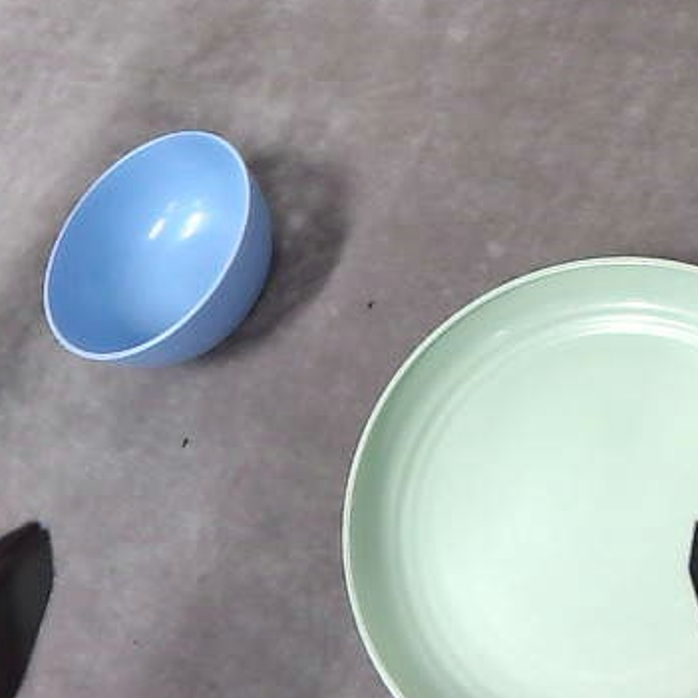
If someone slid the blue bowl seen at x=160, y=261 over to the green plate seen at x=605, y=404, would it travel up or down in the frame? Down.
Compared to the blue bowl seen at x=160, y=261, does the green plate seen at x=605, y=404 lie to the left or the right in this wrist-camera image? Right.
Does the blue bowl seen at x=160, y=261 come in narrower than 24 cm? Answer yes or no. Yes.
